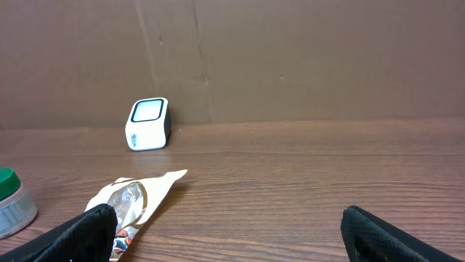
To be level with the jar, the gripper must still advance 0.19 m.
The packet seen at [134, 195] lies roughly 0.29 m from the fingertips.
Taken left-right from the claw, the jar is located 0.31 m to the left.
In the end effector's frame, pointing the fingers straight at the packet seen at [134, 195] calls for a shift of 0.14 m to the left and 0.15 m down.
